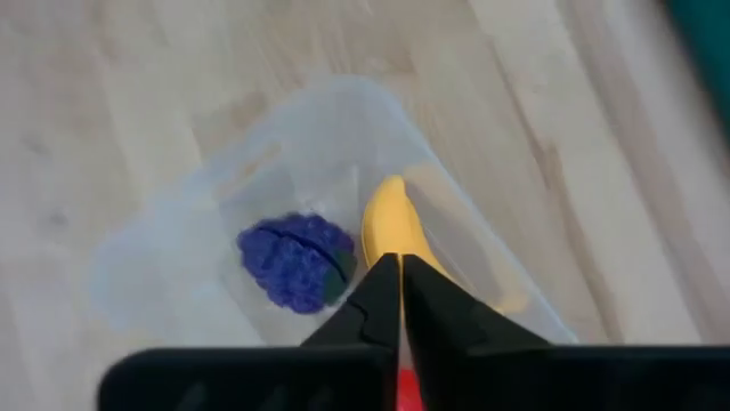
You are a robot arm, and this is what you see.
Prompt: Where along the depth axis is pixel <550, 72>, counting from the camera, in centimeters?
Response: ~20.5 centimeters.

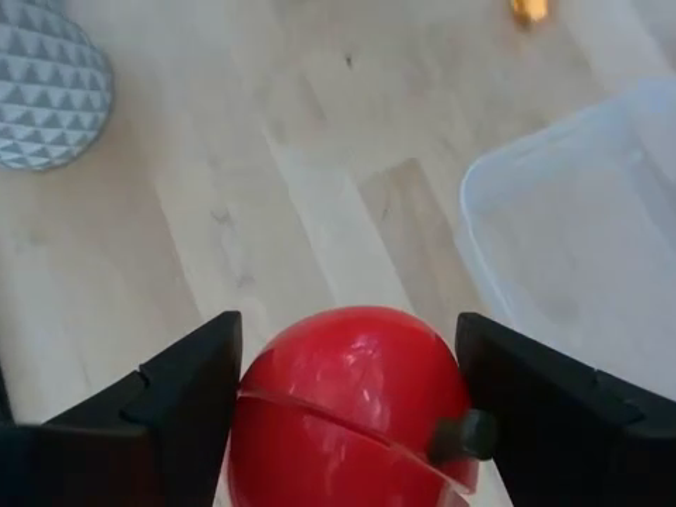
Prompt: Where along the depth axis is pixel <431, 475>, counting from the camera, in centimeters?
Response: ~7.9 centimeters.

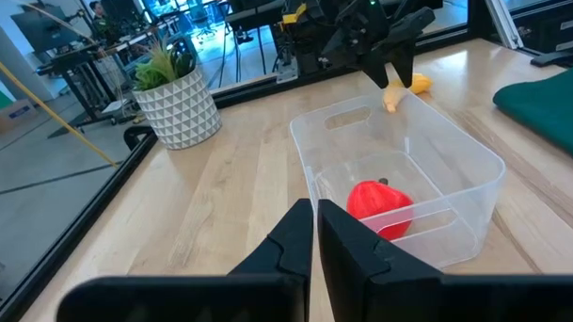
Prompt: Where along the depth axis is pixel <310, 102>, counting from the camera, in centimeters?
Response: ~58.9 centimeters.

